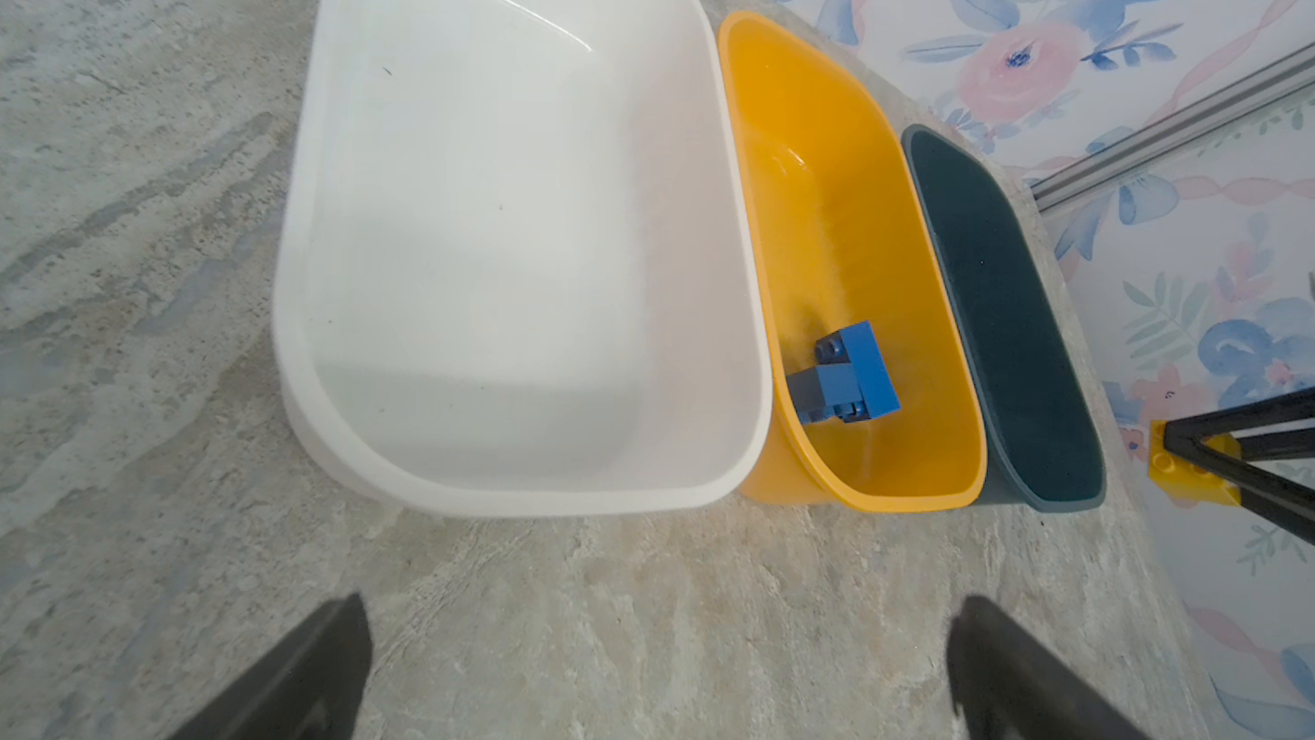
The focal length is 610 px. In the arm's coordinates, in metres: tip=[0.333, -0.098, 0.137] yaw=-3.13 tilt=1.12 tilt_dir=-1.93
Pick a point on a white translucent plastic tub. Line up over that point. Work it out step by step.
White translucent plastic tub: at (523, 348)
Spot straight below the gripper: (400, 652)
Gap right in the image ≈ 0.026 m
Gap up in the image ≈ 0.097 m
Image right, in the arm's axes = (cos(yaw), sin(yaw)) = (cos(-3.13), sin(-3.13)) = (-1.000, -0.012)
Image up, in the arm's axes = (-sin(yaw), cos(yaw)) = (0.012, -1.000)
Move = gap right · image right + gap up · image up = 0.026 · (-1.000, -0.012) + 0.097 · (0.012, -1.000) = (-0.025, -0.097) m
New position = tip + move = (0.333, -0.098) + (-0.025, -0.097) = (0.308, -0.195) m
Distance to move = √((-0.025)² + (-0.097)²) = 0.100 m
Already lined up (within 0.02 m)? 0.100 ≥ 0.02, so no
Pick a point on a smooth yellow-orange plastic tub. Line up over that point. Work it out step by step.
Smooth yellow-orange plastic tub: at (837, 220)
Spot straight below the gripper: (400, 652)
Gap right in the image ≈ 0.236 m
Gap up in the image ≈ 0.236 m
Image right, in the arm's axes = (cos(yaw), sin(yaw)) = (cos(-3.13), sin(-3.13)) = (-1.000, -0.012)
Image up, in the arm's axes = (-sin(yaw), cos(yaw)) = (0.012, -1.000)
Move = gap right · image right + gap up · image up = 0.236 · (-1.000, -0.012) + 0.236 · (0.012, -1.000) = (-0.233, -0.239) m
New position = tip + move = (0.333, -0.098) + (-0.233, -0.239) = (0.100, -0.337) m
Distance to move = √((-0.233)² + (-0.239)²) = 0.334 m
Already lined up (within 0.02 m)? 0.334 ≥ 0.02, so no
